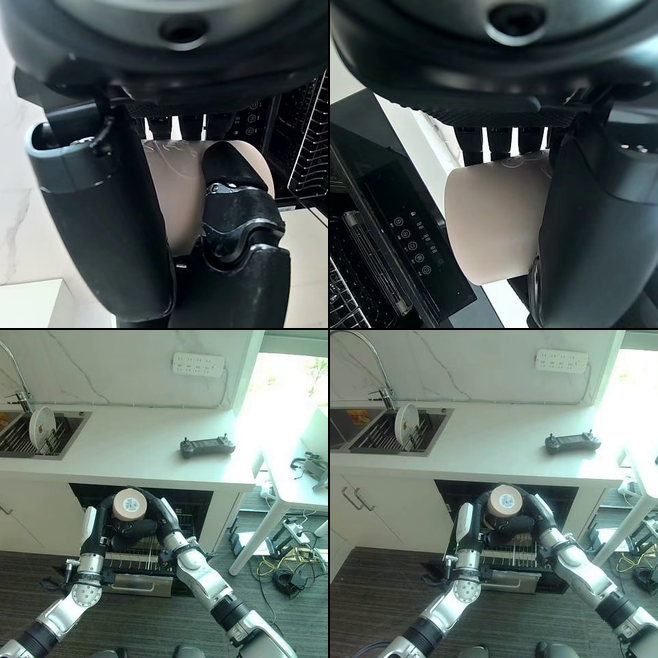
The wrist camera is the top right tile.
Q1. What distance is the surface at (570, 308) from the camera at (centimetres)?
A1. Around 7.1 cm.

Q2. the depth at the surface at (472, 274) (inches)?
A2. Around 4.0 in.

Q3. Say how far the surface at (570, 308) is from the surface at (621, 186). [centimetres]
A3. Estimated: 5.1 cm.

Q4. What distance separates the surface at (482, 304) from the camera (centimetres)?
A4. Roughly 34.9 cm.

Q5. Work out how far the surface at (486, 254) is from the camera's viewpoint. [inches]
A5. It's 3.7 in away.

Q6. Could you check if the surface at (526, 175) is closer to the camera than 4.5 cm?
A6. nope

